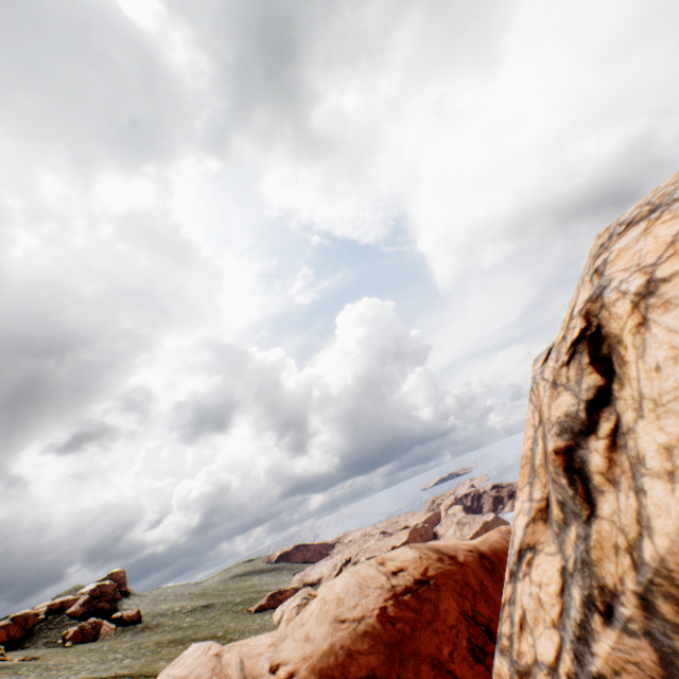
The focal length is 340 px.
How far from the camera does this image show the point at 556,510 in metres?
6.95

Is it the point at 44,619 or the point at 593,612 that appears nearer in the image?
the point at 593,612

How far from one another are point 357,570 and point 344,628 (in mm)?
2340

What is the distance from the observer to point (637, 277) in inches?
236

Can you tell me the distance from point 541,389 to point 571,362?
4.20 ft

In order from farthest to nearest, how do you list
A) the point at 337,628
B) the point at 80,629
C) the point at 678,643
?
the point at 80,629 → the point at 337,628 → the point at 678,643

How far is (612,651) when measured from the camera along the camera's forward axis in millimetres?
5078

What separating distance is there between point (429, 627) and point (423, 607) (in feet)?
1.77

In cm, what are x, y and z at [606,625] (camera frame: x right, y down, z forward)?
(410, 439, 521)

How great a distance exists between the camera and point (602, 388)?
651cm

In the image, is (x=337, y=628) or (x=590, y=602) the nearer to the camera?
(x=590, y=602)

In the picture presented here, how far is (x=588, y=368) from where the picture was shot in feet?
22.5

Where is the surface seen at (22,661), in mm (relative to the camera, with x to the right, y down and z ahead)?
(-48390, 49200, 51875)

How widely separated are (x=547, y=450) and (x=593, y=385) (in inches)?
66.0

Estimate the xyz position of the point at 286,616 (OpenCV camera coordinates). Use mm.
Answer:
(-9131, 48240, 59031)

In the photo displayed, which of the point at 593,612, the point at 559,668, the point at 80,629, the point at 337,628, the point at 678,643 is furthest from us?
the point at 80,629

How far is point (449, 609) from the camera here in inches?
462

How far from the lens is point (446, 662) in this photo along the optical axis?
1086cm

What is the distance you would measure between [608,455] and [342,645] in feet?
35.4

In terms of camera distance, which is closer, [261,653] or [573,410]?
[573,410]

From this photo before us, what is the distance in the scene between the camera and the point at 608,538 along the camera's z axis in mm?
5691

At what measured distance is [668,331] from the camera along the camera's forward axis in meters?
5.23

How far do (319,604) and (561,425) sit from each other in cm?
1204
